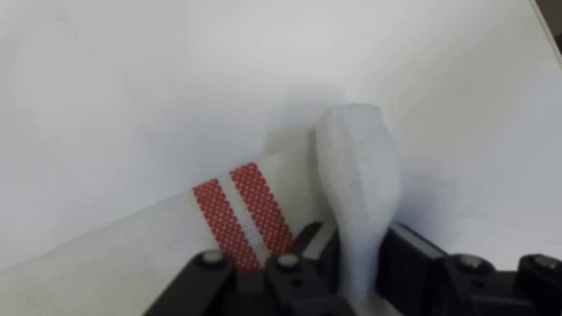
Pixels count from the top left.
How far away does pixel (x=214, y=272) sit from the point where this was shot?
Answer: Around 4.8 inches.
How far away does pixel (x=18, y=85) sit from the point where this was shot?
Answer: Around 6.9 inches.
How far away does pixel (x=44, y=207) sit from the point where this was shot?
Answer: Around 6.9 inches.
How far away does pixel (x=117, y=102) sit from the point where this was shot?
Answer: Around 6.9 inches.
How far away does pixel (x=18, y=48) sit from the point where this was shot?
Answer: Around 6.9 inches.
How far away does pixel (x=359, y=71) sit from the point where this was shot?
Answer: Around 6.7 inches.
